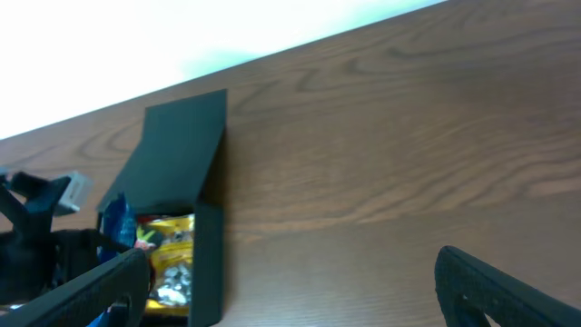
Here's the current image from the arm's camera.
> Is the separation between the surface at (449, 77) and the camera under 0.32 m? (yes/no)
No
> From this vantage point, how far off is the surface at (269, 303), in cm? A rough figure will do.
44 cm
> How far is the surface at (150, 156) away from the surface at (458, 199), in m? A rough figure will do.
0.52 m
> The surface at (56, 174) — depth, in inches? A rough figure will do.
27 in
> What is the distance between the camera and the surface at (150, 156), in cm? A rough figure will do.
56 cm
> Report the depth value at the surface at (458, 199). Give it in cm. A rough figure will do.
41 cm
